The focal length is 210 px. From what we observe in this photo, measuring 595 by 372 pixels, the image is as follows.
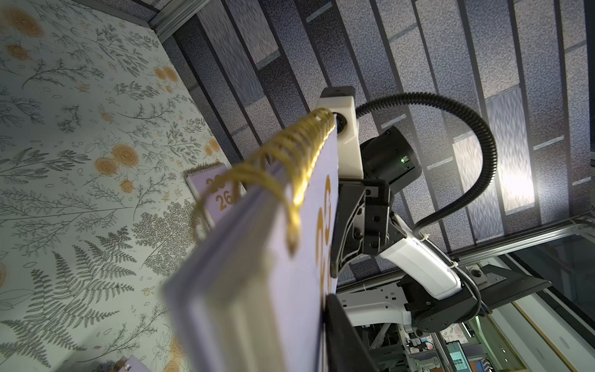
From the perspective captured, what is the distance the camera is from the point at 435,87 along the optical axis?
1.864ft

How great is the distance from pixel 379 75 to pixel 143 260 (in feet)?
2.159

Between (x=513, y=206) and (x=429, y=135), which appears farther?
(x=513, y=206)

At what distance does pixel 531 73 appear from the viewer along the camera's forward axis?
52.6 centimetres

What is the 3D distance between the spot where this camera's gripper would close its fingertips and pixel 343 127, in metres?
0.129

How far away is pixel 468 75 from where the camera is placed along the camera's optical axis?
54.8 centimetres

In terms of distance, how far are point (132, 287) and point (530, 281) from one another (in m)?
0.912

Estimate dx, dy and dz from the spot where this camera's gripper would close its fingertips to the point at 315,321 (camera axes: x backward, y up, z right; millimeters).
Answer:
(24, 7, 5)

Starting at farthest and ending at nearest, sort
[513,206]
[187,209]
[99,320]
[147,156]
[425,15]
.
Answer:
[513,206] > [425,15] > [187,209] > [147,156] > [99,320]

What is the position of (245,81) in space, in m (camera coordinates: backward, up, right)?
(-0.633, 0.295, -0.168)

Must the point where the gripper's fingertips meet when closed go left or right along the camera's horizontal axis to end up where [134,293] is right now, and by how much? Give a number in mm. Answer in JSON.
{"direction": "left", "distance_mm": 240}

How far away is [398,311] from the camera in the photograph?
0.420 m

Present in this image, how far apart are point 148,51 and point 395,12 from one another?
619mm

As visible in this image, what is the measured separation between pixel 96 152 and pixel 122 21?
1.103 ft

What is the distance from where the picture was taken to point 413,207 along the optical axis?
701 mm

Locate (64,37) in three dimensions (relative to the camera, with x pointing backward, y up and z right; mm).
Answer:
(-341, 226, -386)

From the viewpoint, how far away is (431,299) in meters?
0.407

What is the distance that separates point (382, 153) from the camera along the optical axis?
25.2 centimetres

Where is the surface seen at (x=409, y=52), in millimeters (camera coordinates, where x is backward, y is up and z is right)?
(-550, 327, 287)

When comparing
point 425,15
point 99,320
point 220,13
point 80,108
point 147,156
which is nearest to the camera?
point 99,320

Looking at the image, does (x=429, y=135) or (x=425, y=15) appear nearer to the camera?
(x=425, y=15)

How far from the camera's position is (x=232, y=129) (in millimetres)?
691

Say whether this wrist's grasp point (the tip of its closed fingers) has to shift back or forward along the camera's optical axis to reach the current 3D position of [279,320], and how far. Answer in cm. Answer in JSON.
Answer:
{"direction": "back", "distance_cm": 5.5}

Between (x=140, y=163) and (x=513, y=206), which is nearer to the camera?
(x=140, y=163)

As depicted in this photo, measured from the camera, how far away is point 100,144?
1.091 ft

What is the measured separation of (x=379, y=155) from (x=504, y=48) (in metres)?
0.566

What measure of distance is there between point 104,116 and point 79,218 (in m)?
0.173
